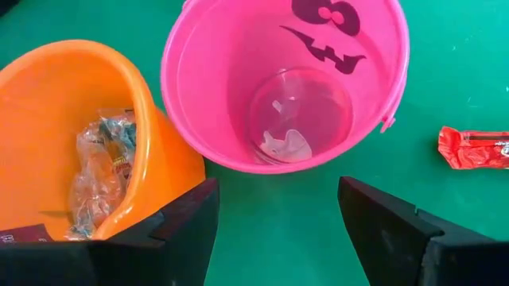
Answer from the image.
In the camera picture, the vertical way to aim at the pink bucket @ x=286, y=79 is up.
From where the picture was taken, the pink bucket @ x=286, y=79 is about twenty-seven centimetres away.
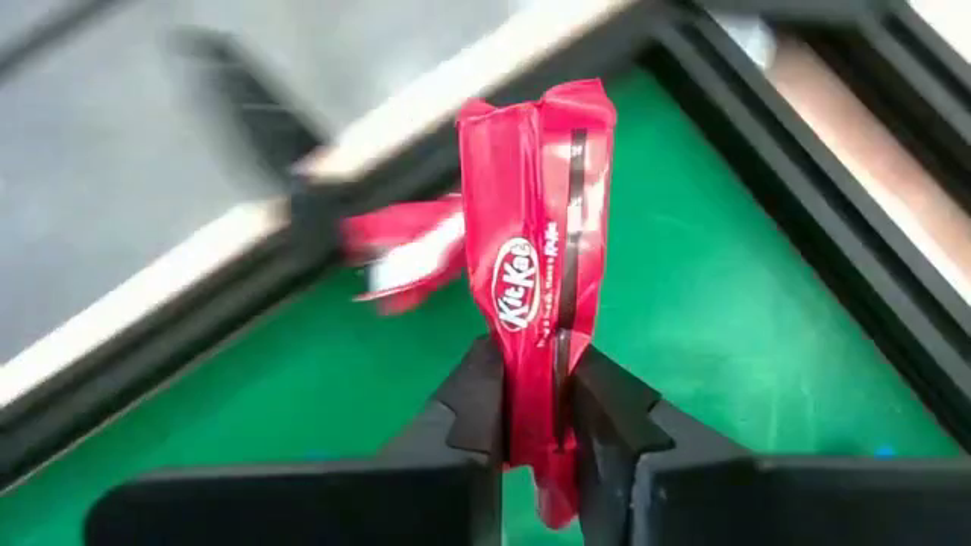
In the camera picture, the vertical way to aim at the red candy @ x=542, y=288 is up.
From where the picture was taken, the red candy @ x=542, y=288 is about eight centimetres away.
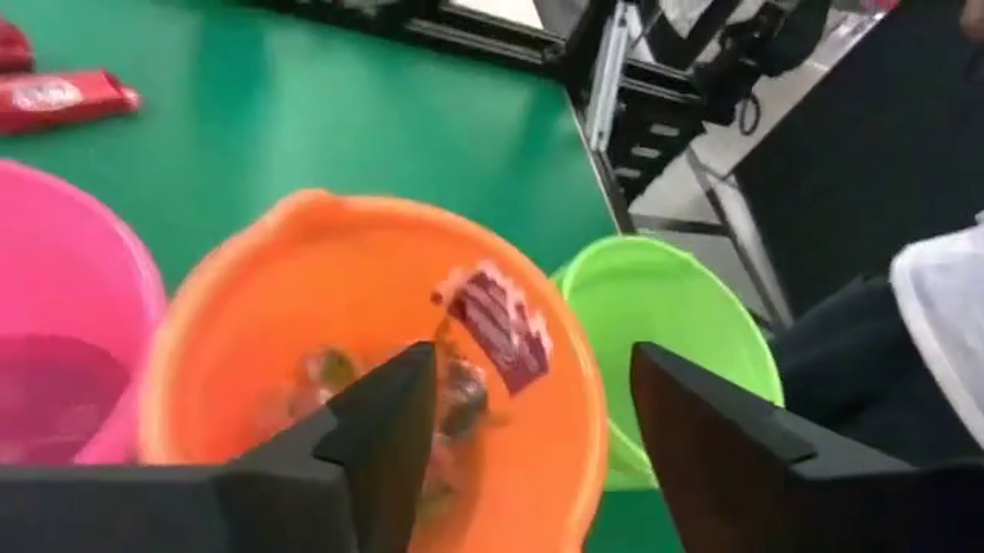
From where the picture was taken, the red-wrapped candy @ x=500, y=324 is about twenty-five centimetres away.
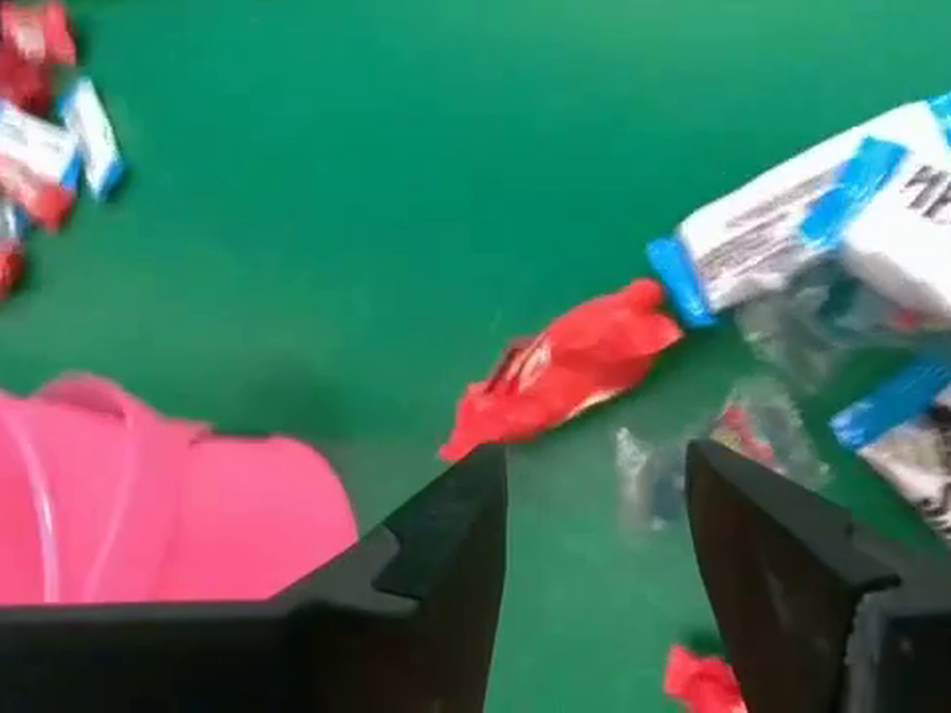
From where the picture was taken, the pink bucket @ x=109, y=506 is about eighteen centimetres away.
